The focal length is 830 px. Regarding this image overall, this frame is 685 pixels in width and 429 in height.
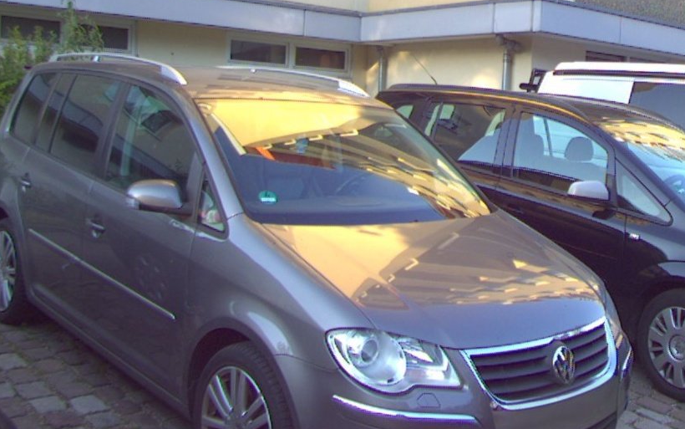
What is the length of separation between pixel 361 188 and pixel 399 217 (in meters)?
0.41

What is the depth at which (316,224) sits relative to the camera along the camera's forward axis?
3.28 meters

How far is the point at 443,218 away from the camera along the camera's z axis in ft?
11.9

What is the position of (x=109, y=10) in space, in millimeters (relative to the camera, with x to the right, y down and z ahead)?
(-3208, -2725, 11642)

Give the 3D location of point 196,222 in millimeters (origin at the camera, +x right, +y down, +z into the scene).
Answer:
(-606, 31, 3564)

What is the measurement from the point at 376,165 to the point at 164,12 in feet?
29.0

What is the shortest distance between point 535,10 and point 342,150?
22.1ft

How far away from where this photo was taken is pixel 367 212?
11.4 ft

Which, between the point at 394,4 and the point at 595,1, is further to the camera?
the point at 394,4

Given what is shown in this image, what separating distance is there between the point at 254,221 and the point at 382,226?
54 centimetres

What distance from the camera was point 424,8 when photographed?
12.6 meters

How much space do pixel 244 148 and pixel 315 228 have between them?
8.51ft

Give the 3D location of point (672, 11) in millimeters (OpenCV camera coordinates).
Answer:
(5477, -3220, 13153)

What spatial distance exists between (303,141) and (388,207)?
0.77 metres

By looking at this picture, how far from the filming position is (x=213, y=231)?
3.40 metres

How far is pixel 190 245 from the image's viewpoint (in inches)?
138

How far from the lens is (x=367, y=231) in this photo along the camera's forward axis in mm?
3346

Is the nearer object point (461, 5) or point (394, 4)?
point (461, 5)

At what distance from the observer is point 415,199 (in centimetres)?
393

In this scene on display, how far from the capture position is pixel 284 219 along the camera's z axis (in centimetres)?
330
